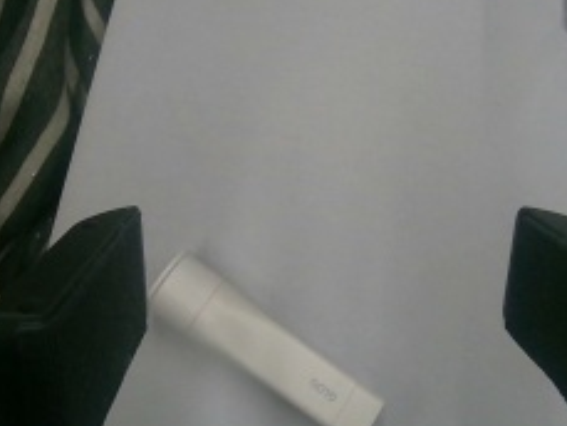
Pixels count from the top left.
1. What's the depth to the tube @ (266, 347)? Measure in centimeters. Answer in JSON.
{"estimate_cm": 18.2}
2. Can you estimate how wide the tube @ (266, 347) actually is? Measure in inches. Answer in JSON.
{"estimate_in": 0.7}
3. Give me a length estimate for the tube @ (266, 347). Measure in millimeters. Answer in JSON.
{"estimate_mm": 88}
